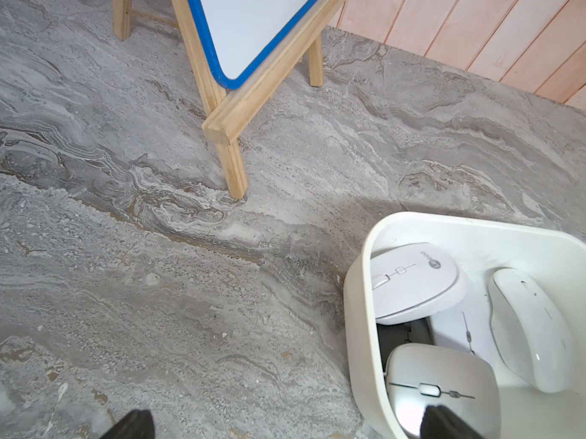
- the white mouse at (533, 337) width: 63 mm.
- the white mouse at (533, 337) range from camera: 246 mm.
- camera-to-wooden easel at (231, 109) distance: 188 mm.
